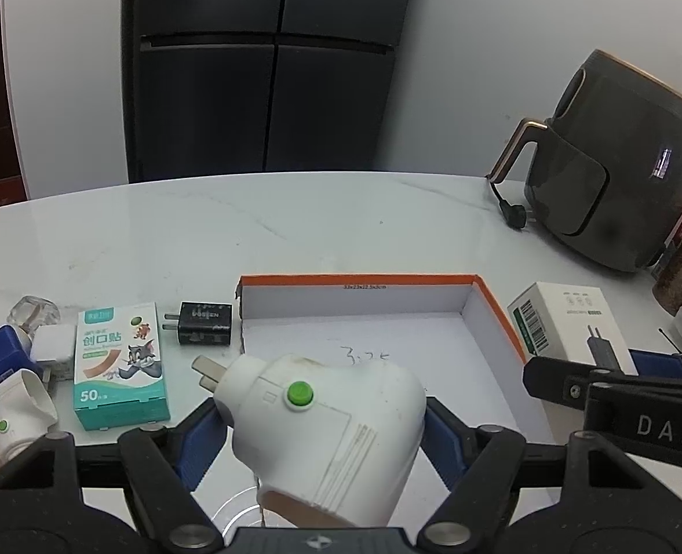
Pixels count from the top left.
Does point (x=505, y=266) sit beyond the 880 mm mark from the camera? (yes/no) No.
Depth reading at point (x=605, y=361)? The estimated depth of point (x=605, y=361) from the camera is 175 mm.
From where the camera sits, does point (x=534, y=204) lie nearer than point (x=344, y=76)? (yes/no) Yes.
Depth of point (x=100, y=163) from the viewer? By my estimate, point (x=100, y=163) is 1149 mm from the camera.
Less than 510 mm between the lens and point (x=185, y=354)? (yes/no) Yes.
